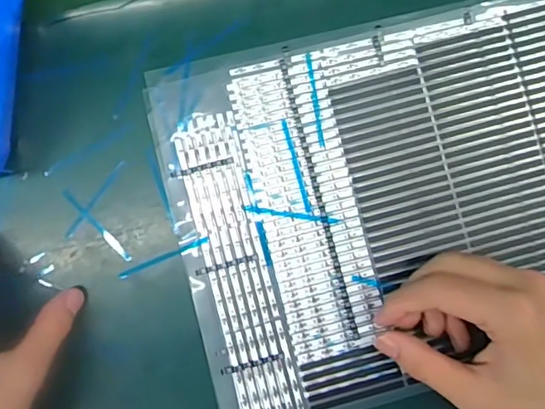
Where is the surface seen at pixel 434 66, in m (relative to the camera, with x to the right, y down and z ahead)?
(0.106, -0.090, 0.361)

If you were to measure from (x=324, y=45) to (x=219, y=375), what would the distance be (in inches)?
8.66

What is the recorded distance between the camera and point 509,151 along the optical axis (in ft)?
1.189

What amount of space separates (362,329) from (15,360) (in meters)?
0.200

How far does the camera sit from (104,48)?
14.05 inches

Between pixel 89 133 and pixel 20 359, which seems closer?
pixel 20 359

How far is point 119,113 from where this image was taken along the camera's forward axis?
358 millimetres

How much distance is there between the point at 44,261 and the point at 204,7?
0.629 feet

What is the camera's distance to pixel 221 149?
1.173 feet

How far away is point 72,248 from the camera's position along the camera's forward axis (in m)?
0.359

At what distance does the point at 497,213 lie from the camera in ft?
1.193

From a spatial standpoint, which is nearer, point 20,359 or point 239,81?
point 20,359

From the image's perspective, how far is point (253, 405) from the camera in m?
0.361

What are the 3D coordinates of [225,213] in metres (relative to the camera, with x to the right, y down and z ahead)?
(-0.030, 0.005, 0.358)

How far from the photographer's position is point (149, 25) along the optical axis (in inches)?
14.00

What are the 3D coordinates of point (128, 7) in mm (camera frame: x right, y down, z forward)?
(-93, -127, 355)

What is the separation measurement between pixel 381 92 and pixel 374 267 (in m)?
0.113

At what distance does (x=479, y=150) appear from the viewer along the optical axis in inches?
14.28

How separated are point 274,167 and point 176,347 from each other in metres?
0.129

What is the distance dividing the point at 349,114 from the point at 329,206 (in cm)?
6.1

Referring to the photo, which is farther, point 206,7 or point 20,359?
point 206,7
